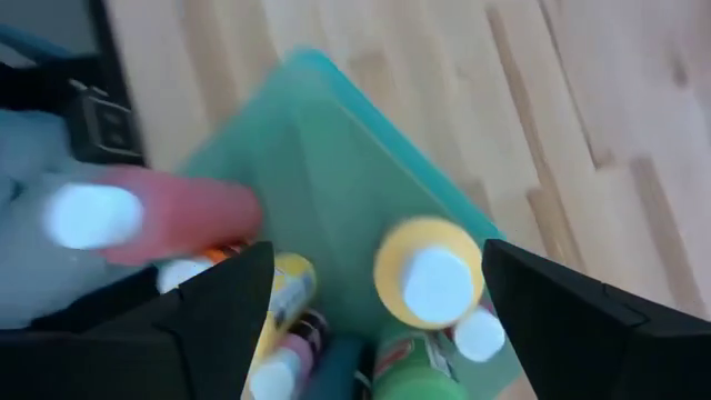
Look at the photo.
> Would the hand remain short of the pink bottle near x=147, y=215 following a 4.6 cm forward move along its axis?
Yes
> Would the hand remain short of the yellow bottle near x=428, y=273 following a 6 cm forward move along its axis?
No
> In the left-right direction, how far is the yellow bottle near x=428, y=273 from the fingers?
I'd say 2.0 cm right.
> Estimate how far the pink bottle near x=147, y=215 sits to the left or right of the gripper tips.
10.9 cm left.
